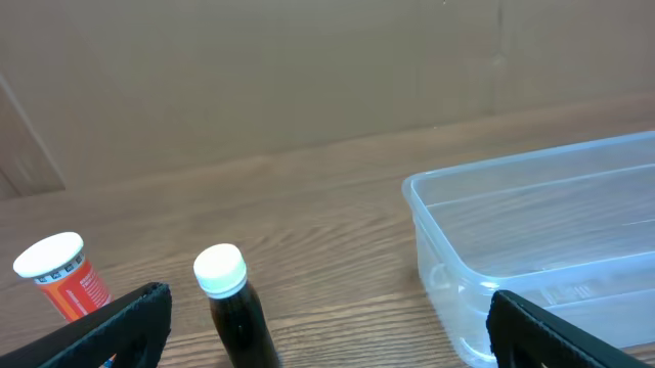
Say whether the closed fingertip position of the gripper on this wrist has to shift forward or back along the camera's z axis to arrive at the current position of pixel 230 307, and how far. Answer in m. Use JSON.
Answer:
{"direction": "forward", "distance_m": 0.106}

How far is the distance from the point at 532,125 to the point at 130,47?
0.673 m

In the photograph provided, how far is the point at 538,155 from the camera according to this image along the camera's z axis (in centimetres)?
28.5

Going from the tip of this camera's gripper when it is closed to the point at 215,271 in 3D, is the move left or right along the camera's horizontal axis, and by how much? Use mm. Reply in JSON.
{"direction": "left", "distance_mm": 67}

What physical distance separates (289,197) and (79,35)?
0.406 meters

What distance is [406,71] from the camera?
58.1cm

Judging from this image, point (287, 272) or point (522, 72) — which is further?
point (522, 72)

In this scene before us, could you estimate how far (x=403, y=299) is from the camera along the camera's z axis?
0.298 meters

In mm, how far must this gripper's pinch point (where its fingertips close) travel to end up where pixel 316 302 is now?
227

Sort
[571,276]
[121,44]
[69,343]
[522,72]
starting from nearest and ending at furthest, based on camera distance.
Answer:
[69,343], [571,276], [121,44], [522,72]

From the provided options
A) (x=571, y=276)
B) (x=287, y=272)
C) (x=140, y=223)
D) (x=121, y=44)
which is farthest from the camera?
(x=121, y=44)

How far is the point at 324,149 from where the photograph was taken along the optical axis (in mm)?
602

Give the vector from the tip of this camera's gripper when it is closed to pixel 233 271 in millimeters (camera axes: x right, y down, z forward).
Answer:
(-57, 19, 105)

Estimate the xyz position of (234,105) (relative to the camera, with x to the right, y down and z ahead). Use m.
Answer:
(-0.166, -0.138, 0.578)

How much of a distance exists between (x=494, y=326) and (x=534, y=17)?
2.115ft

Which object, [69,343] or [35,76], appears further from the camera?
[35,76]

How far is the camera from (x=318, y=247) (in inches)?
14.77

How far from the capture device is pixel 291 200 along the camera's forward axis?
469 mm

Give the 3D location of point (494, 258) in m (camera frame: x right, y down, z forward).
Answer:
(0.161, 0.071, 0.323)

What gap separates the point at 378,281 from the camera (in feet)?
1.050

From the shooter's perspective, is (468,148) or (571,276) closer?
(571,276)

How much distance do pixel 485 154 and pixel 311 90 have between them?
30.4 centimetres

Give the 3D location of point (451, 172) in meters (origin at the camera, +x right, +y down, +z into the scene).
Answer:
(0.103, -0.011, 0.281)

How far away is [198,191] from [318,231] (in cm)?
24.4

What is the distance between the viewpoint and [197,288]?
34.6 cm

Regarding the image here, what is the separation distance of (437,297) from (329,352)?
9.8cm

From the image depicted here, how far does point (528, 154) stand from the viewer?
0.938ft
